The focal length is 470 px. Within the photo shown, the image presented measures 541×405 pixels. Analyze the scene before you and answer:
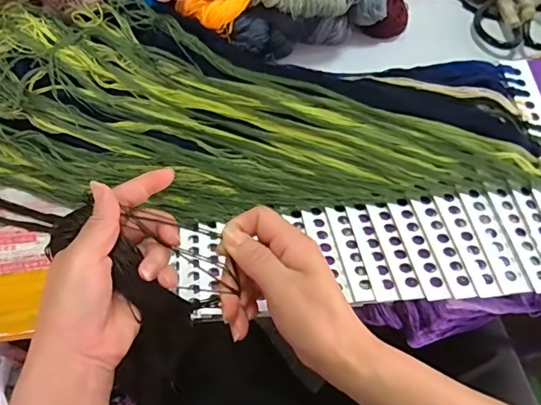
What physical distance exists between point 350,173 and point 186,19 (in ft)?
0.910

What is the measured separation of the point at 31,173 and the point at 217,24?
0.277 metres

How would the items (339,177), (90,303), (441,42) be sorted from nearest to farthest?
(90,303), (339,177), (441,42)

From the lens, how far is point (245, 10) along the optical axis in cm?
56.5

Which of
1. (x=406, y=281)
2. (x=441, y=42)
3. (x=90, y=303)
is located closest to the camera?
(x=90, y=303)

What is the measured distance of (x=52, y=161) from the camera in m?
0.499

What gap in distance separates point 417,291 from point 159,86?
0.345 metres

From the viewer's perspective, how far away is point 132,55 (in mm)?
526

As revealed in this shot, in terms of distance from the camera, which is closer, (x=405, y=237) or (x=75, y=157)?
(x=405, y=237)

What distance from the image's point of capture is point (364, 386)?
0.303m

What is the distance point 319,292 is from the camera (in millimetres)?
302

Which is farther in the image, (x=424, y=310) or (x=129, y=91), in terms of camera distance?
(x=129, y=91)

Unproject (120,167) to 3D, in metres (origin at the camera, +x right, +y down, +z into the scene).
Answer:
(-0.163, -0.038, 0.494)

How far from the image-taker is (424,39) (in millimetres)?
665

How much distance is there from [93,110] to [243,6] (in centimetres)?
21.9

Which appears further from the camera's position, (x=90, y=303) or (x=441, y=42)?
(x=441, y=42)

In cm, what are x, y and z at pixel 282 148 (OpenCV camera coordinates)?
(1.1, -5.7, 48.9)

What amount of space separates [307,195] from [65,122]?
27.5 cm

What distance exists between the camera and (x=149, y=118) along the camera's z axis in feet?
1.685

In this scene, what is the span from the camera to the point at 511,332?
2.261 feet

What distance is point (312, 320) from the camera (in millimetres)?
296

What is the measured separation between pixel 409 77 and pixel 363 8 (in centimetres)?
14.6

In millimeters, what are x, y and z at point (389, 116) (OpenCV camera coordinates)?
(117, -87, 484)
